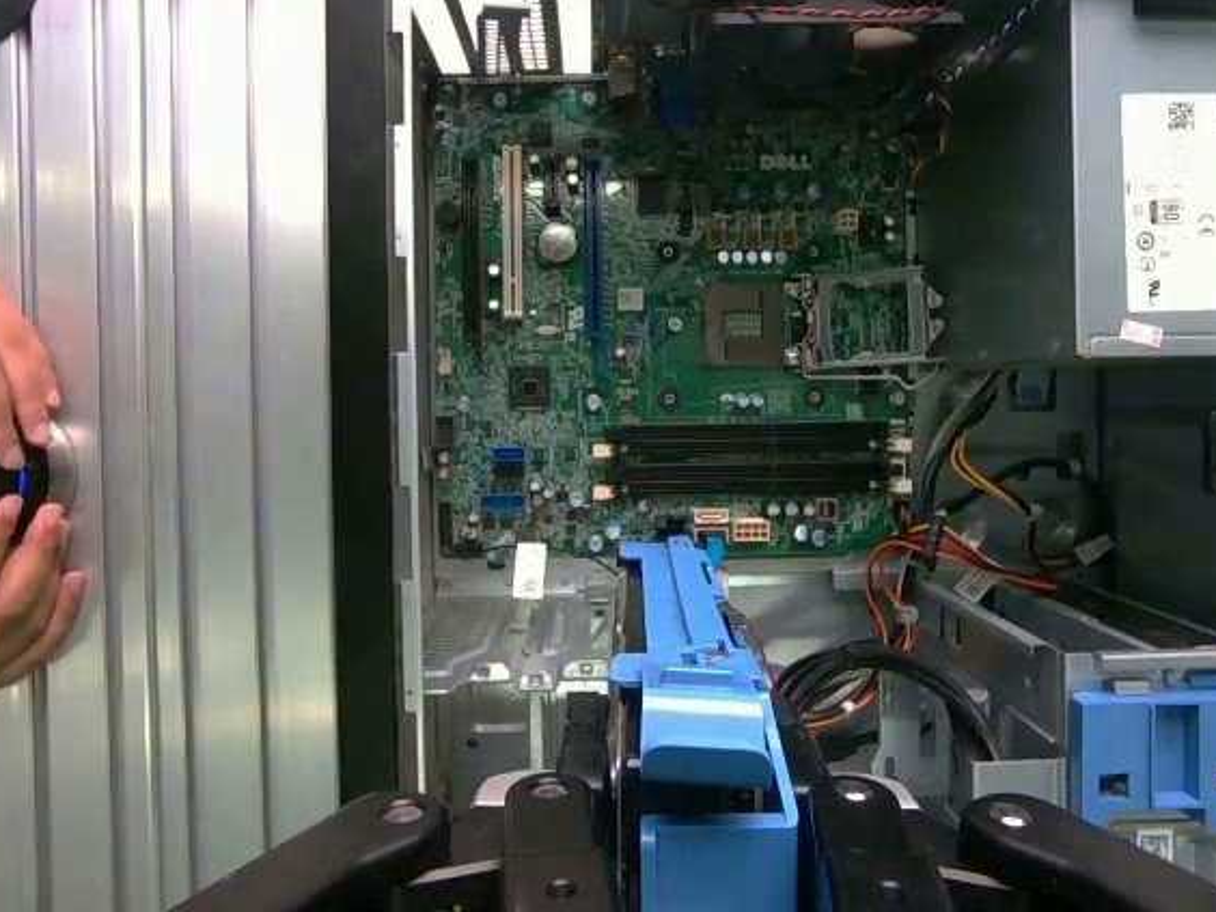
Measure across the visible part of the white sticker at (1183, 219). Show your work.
Real size ≈ 7.7 cm
Opposite edges: (1180, 96), (1186, 312)
Apparent size = √((1186 − 1180)² + (312 − 96)²) = 216 px
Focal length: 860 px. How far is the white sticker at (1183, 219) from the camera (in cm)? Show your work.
Distance from the camera = focal length × real size / apparent size = 860 × 7.7 / 216 = 30.7 cm
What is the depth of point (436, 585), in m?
0.438
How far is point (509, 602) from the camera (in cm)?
42.2
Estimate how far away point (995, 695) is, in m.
0.353
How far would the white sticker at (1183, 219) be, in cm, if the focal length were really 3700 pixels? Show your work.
Distance from the camera = focal length × real size / apparent size = 3700 × 7.7 / 216 = 131.9 cm
